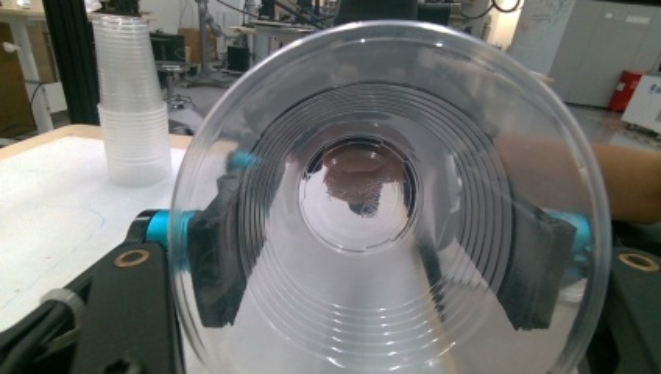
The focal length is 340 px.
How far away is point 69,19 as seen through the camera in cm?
103.3

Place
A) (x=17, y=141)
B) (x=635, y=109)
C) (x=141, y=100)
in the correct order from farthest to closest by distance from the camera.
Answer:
(x=635, y=109)
(x=17, y=141)
(x=141, y=100)

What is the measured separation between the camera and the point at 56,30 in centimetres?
104.6

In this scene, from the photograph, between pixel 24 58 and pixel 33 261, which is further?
pixel 24 58

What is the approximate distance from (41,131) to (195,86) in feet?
6.101

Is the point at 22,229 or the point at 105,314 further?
the point at 22,229

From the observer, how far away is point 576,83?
4.400 meters

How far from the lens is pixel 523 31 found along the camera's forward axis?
435.8 centimetres

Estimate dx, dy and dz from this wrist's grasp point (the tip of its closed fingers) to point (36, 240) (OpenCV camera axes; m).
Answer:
(-0.268, 0.040, 0.182)

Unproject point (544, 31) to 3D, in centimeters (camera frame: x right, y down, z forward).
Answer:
(272.3, -197.6, 426.7)

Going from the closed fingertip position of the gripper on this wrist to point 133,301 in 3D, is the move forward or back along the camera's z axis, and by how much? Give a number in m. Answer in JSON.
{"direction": "back", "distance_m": 0.056}

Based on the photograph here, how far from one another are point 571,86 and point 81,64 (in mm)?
5284

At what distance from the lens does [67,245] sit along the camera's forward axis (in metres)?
0.295

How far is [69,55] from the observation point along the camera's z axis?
107.7cm

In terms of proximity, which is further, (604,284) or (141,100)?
(141,100)

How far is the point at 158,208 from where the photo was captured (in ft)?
1.197

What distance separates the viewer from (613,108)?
427.2 cm

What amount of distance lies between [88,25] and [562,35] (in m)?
5.035

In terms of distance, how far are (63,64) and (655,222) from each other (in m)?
1.469

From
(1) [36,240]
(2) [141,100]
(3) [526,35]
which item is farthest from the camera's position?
(3) [526,35]

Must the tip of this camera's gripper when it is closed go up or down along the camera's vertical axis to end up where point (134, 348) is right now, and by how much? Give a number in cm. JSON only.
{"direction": "down", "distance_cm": 1.6}

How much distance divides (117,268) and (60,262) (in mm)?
279

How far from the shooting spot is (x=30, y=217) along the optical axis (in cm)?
32.4

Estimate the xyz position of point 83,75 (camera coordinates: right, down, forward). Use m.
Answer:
(-0.813, -0.367, 1.103)

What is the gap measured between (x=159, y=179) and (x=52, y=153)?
0.577 feet

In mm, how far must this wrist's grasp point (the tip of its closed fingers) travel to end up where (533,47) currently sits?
5339

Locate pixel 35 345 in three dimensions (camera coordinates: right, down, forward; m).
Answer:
(-0.050, 0.027, 0.057)
